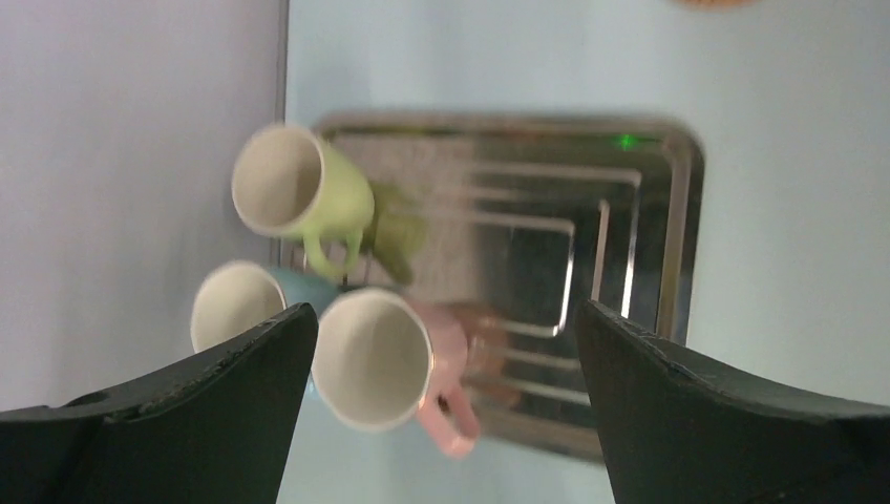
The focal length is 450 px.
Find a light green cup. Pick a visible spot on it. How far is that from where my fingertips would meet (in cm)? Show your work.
Where the fingertips would meet: at (443, 310), depth ~ 14.9 cm
Light green cup: at (301, 189), depth ~ 40.0 cm
Forward = object depth - fingertip depth = 40.0 - 14.9 = 25.1 cm
Right of the fingertips ~ -12.8 cm
Down from the fingertips ~ -7.5 cm
Total distance = sqrt(forward**2 + right**2 + down**2) = sqrt(25.1**2 + (-12.8)**2 + (-7.5)**2) = 29.2 cm
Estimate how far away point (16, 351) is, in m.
0.282
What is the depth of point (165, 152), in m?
0.392
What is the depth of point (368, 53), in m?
0.448
